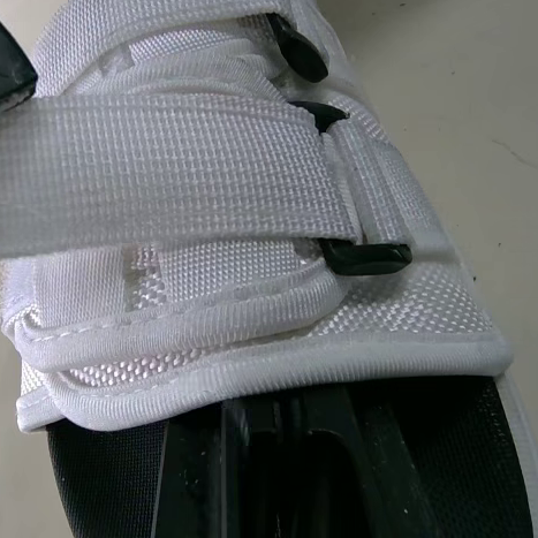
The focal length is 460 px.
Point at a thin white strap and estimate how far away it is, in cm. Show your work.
Pixel: (68, 172)
Opposite edges: (93, 96), (102, 244)
Span in the image = sqrt((102 - 93)**2 + (244 - 96)**2) = 148 px
Physical span ~ 2.1 cm
Depth = focal length * physical span / span in the image = 460 * 2.1 / 148 = 6.5 cm
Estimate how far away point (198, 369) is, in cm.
6.2
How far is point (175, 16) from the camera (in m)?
0.085
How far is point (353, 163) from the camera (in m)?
0.075
